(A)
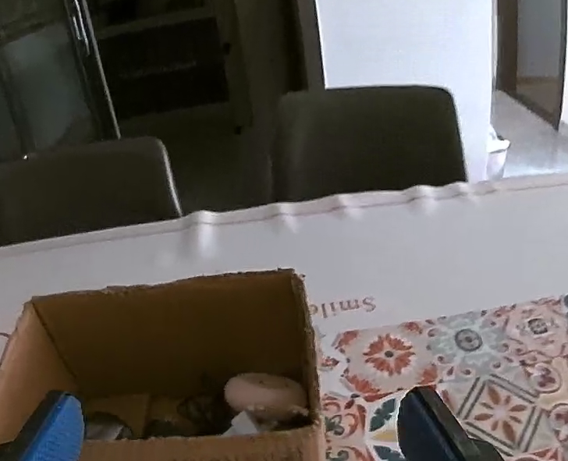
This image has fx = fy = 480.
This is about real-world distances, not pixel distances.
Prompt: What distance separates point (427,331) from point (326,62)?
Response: Close to 115.6 cm.

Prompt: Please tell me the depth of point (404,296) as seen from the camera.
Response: Roughly 55.8 cm from the viewpoint.

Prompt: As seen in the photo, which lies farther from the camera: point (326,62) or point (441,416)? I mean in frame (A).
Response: Point (326,62) is the more distant one.

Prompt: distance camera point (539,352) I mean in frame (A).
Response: About 45.5 cm.

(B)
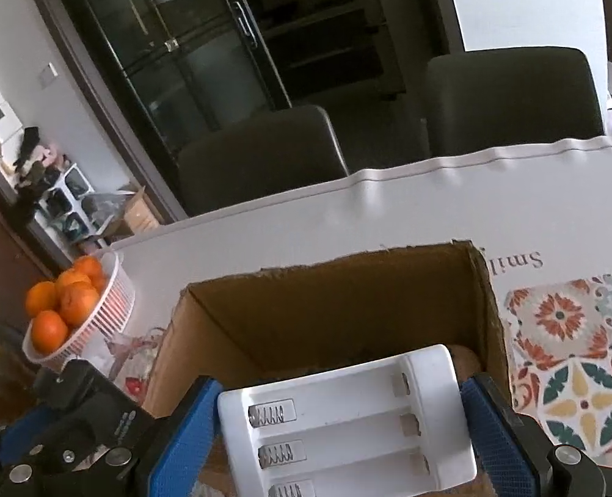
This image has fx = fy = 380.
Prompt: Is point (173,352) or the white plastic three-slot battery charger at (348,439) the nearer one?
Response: The white plastic three-slot battery charger at (348,439).

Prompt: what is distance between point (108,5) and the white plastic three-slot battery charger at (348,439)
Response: approx 185.1 cm

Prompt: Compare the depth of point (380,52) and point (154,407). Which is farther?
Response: Point (380,52) is more distant.

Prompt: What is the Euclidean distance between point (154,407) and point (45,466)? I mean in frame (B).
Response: Roughly 14.4 cm.

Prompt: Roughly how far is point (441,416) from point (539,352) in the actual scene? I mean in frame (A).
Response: About 44.6 cm apart.

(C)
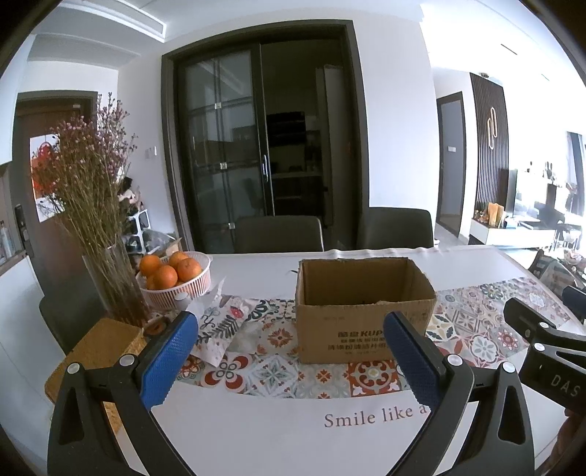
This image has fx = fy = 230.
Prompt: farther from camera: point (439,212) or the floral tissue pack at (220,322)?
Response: Point (439,212).

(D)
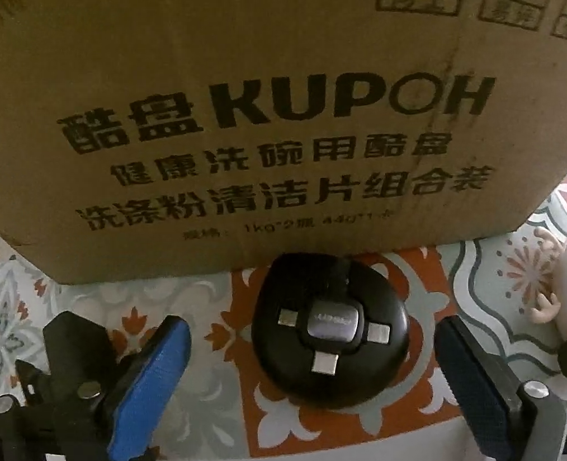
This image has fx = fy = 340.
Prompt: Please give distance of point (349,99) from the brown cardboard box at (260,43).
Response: approx 2.4 cm

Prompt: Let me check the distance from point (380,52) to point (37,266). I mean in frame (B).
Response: Close to 209.6 cm.

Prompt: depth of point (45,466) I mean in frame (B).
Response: Somewhere near 9.9 cm.

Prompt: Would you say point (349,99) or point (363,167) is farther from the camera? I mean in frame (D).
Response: Point (363,167) is farther.

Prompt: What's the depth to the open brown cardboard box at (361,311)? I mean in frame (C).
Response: It's roughly 31.9 cm from the lens.

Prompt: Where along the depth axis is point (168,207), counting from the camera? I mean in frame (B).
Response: I'd estimate 188.0 cm.

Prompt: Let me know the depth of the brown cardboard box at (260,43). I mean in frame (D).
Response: About 5.8 cm.

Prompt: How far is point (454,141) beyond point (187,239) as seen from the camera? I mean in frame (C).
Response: That's about 82.6 cm.

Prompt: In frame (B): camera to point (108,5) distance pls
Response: About 124.0 cm.

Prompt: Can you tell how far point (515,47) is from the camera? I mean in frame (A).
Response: It's roughly 336.1 cm from the lens.

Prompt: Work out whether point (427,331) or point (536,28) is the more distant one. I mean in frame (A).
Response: Point (536,28) is deeper.

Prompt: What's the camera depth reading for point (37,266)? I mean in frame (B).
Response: 177.3 cm.

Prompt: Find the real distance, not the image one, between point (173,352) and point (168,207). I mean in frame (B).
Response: Approximately 174.8 cm.

